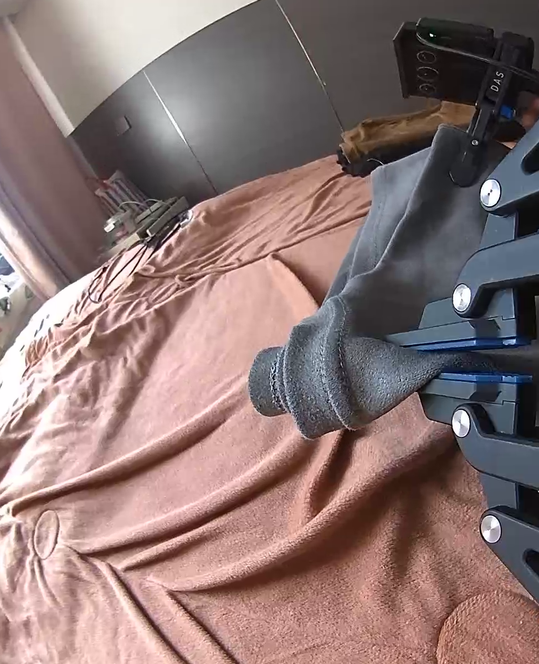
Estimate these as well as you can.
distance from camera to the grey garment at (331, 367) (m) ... 0.124
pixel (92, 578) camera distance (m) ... 0.219
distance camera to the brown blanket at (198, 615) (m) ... 0.160
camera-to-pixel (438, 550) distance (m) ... 0.129
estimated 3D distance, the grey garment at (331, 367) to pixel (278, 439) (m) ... 0.130
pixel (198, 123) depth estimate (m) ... 1.580
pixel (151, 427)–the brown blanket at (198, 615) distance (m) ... 0.204
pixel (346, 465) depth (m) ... 0.193
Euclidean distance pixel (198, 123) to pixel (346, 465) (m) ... 1.896
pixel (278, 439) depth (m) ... 0.235
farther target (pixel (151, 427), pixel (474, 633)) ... pixel (151, 427)
